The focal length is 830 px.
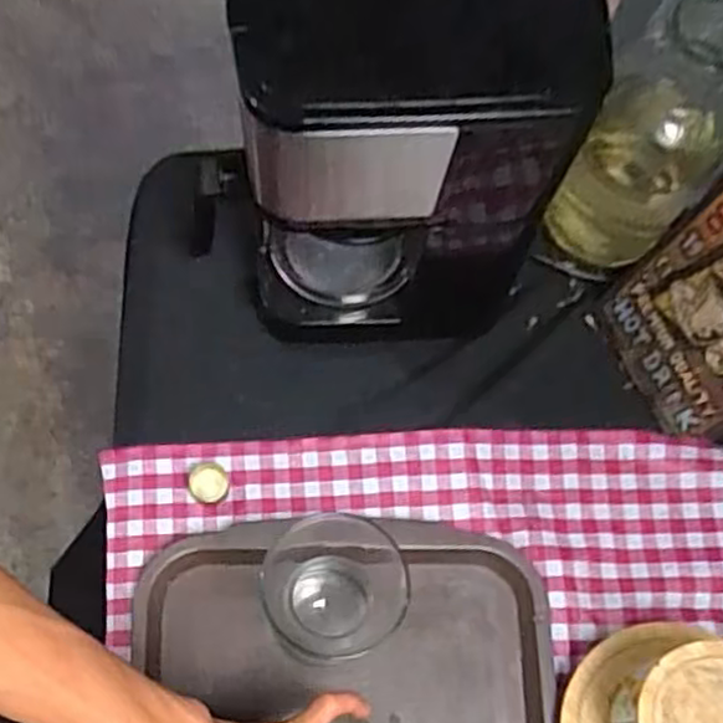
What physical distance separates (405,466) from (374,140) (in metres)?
0.257

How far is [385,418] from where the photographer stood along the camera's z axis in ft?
2.240

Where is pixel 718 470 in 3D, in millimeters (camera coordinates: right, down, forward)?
(272, 91, 666)

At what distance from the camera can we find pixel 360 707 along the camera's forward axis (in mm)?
470

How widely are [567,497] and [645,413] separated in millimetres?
93

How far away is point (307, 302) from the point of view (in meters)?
0.653

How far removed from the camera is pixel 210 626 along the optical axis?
592 millimetres

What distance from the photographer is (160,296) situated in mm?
682

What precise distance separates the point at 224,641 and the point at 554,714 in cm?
24.8

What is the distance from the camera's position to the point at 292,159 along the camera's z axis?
496mm

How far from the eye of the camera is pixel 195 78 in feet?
5.395

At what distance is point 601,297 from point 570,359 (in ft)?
0.174

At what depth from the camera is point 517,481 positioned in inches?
25.87

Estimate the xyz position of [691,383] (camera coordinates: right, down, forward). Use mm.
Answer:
(241, 25, 654)

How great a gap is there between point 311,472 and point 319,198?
0.212 meters

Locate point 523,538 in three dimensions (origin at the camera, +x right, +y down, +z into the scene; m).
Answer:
(0.122, 0.139, 0.633)

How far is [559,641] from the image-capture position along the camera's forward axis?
0.597 metres

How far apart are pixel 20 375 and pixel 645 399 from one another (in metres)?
1.021
